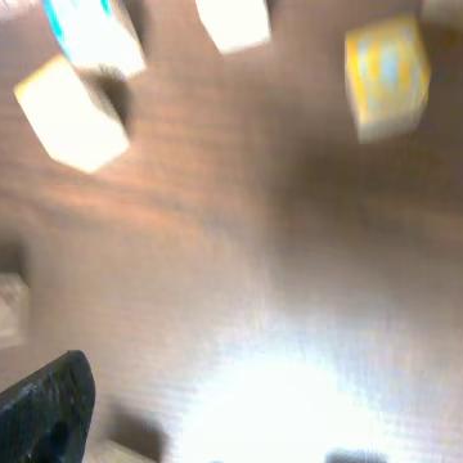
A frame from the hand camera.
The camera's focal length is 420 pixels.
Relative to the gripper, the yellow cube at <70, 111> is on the left.
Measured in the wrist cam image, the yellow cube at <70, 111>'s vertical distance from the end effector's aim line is 4.1 centimetres up.
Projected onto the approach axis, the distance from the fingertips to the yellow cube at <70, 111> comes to 12.4 centimetres.
